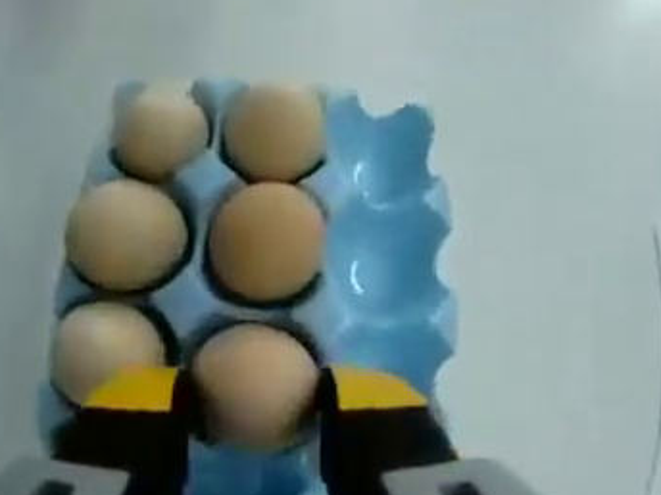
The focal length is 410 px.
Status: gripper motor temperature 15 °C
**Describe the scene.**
A blue moulded tray sits on a pale surface, with brown eggs in two of its columns and empty cups on the right. Black and yellow gripper fingers reach in from the bottom, on either side of one egg.

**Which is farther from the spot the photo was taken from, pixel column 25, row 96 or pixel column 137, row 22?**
Pixel column 137, row 22.

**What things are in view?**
Eggs, a blue tray, gripper fingers, a pale surface

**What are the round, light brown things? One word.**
Eggs

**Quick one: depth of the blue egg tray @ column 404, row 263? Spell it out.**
Sixteen centimetres.

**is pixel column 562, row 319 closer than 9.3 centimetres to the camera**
Nope.

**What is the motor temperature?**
15 °C

